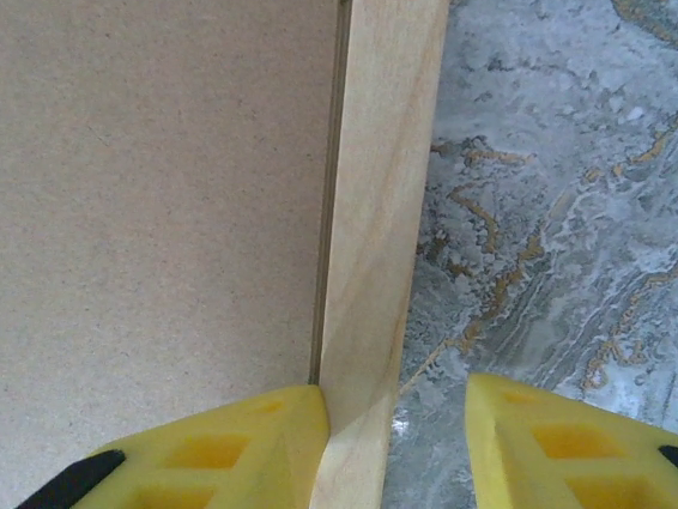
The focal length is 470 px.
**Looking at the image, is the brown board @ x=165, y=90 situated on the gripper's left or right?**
left

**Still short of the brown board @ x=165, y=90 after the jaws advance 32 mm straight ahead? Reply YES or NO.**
NO

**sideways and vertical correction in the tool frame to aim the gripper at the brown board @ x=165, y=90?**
40 mm left, 58 mm up

